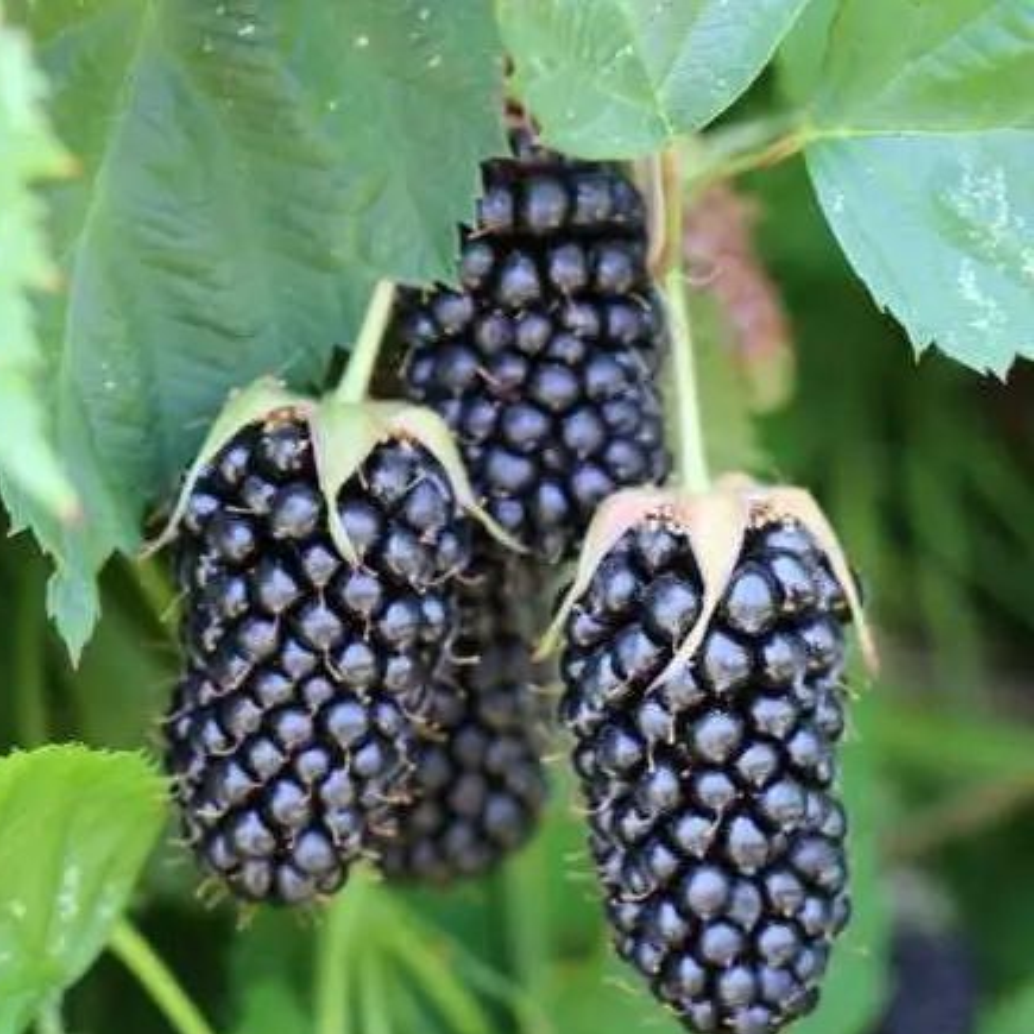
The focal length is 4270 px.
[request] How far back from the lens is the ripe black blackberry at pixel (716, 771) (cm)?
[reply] 31.0
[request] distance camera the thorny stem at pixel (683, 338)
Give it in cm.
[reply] 32.5
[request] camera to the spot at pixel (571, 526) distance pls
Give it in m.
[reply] 0.321
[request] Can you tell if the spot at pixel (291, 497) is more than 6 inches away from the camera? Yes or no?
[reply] Yes
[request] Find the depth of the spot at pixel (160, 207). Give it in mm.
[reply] 324
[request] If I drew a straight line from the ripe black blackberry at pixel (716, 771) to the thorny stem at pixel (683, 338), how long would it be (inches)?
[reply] 1.4
